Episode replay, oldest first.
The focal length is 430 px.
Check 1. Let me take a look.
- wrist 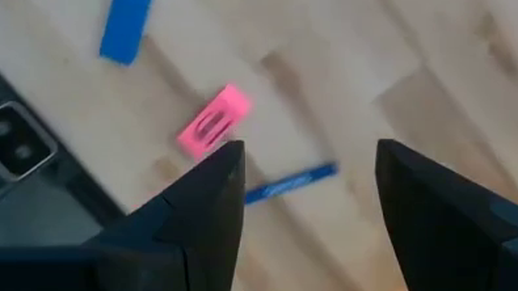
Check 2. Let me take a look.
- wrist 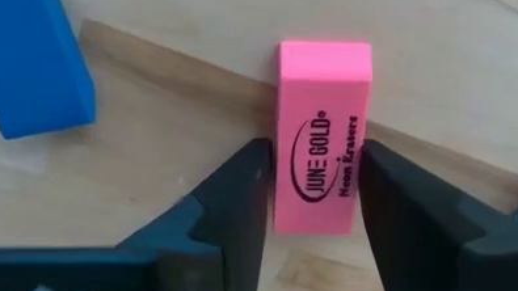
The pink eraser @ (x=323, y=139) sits 9.4 centimetres from the camera.
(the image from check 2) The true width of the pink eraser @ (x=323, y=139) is 2.0 centimetres.
